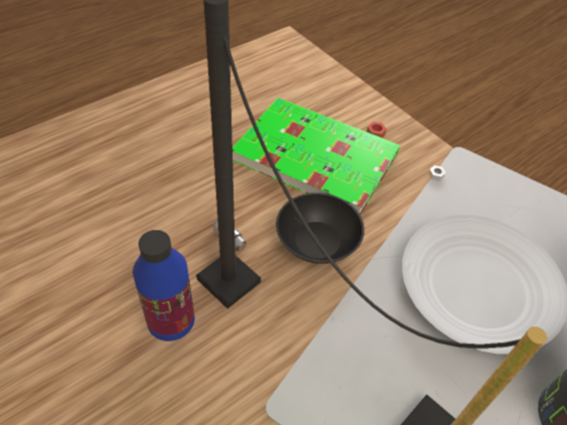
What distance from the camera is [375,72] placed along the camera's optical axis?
234.2cm

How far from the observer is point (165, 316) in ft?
1.895

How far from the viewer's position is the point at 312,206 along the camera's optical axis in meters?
0.736

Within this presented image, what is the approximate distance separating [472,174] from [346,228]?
22.7cm

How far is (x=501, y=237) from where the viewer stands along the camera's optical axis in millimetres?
717

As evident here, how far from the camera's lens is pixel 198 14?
8.393 ft

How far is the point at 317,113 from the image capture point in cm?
85.6

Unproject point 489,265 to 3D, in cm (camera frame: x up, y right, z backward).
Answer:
(-6.7, 26.1, -70.3)

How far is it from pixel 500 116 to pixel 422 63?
0.425m

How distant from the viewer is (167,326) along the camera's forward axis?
59.5cm

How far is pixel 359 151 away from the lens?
0.806 m

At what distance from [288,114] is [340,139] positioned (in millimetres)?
92

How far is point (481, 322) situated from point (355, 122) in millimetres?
373

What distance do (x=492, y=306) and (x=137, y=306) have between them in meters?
0.421

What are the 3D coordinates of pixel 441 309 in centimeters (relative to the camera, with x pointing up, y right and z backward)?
(-11.4, 18.6, -65.4)

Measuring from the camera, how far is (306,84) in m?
0.934

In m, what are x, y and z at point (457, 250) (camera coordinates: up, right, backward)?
(-0.049, 0.223, -0.715)
